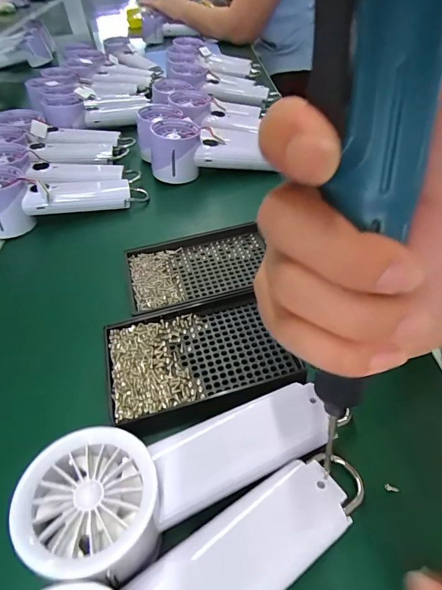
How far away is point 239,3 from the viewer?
3.121 feet

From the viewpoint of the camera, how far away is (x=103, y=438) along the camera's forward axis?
192mm

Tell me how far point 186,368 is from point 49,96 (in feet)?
1.893

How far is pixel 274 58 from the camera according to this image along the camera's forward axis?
1.004m

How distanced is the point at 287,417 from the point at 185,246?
0.209 metres

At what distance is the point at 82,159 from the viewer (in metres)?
0.508

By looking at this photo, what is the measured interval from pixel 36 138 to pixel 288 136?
0.557 metres

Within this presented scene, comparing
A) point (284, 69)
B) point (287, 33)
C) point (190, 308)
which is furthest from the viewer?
point (284, 69)

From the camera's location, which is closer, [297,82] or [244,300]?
[244,300]

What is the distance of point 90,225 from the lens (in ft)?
1.507

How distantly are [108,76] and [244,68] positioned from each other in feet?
0.928

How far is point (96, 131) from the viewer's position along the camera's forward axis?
570mm

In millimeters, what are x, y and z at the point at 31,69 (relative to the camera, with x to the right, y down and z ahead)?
(-543, -644, 1056)

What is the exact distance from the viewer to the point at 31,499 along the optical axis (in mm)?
170

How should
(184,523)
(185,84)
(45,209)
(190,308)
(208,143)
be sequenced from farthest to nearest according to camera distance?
1. (185,84)
2. (208,143)
3. (45,209)
4. (190,308)
5. (184,523)

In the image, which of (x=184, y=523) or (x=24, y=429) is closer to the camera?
(x=184, y=523)

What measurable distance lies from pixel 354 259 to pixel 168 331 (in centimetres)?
20.8

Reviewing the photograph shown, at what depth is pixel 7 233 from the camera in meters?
0.426

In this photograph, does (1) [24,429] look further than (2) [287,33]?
No

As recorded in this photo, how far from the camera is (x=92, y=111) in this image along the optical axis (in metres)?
0.614

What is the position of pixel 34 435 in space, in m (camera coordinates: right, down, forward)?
(-0.265, 0.199, 0.523)

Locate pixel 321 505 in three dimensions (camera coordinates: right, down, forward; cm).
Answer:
(5.2, 10.9, 19.2)

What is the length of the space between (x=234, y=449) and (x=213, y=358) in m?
0.079
